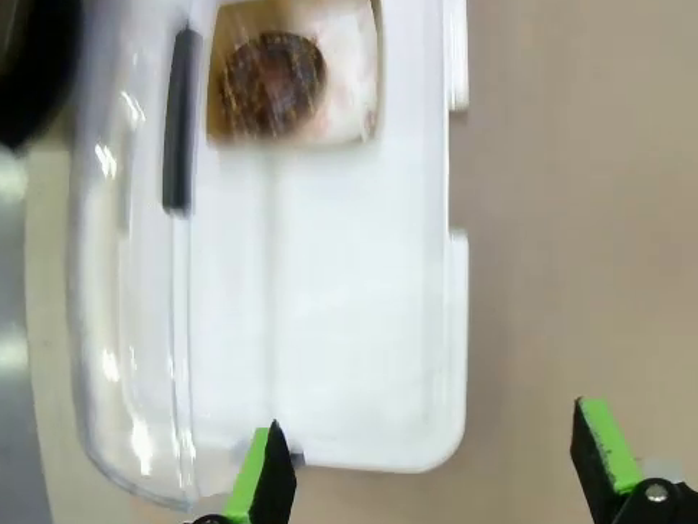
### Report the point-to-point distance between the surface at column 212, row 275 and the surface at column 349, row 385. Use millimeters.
150 millimeters

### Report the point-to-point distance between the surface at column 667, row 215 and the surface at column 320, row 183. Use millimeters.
289 millimeters

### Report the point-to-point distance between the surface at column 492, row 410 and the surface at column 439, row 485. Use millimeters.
80 millimeters

